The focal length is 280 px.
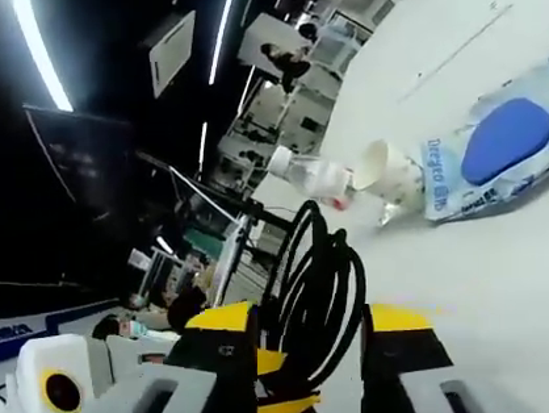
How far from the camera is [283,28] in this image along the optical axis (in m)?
4.47

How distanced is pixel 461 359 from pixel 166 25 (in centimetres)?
367.2

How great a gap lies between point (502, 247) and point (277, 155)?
0.891 feet

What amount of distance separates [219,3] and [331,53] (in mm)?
2224

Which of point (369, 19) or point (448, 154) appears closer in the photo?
point (448, 154)

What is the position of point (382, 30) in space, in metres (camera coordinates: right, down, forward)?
(0.369, -0.611, 0.774)

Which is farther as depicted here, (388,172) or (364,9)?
(364,9)

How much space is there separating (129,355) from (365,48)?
1132mm

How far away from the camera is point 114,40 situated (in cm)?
212.3

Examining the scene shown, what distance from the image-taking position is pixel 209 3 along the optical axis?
10.438 feet

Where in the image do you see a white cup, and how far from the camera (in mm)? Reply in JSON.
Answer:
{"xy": [388, 172], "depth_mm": 265}

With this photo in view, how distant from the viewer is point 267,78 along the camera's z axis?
494.3 cm

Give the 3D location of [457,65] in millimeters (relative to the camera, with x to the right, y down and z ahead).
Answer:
(266, -204, 302)

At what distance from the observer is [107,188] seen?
864 mm

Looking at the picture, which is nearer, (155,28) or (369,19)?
(369,19)

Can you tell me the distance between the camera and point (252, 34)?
4669 millimetres

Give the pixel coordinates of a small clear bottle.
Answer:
[309,178]

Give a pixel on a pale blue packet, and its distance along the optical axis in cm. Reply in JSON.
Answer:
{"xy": [511, 149], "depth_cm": 16.8}

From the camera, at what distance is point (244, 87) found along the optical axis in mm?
5085

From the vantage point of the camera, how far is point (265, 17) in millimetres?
4478
